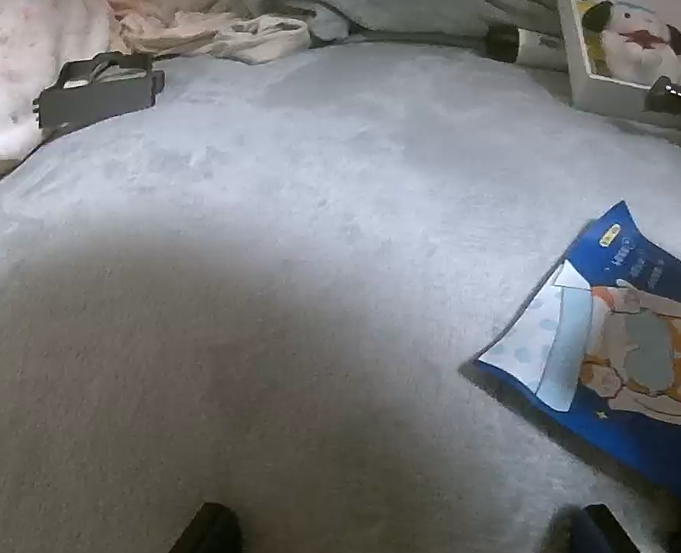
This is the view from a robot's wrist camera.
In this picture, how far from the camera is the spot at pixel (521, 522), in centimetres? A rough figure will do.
9
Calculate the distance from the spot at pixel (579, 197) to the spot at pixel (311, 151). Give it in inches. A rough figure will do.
5
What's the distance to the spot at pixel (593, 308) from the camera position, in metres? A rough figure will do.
0.13
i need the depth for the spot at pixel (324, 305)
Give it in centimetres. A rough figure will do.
15
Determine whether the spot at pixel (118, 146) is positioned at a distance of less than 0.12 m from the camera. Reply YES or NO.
NO
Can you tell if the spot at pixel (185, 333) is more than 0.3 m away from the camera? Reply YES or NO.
NO
